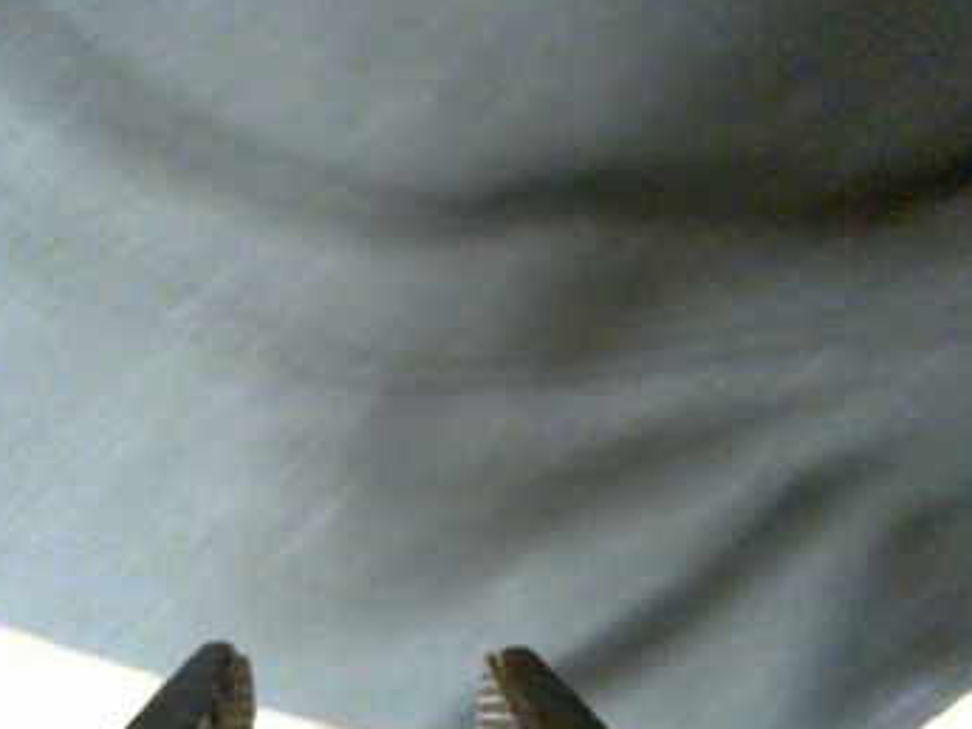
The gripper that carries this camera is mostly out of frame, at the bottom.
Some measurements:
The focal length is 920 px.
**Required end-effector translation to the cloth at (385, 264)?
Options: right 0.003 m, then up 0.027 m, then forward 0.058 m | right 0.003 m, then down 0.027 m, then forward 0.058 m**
right 0.003 m, then up 0.027 m, then forward 0.058 m

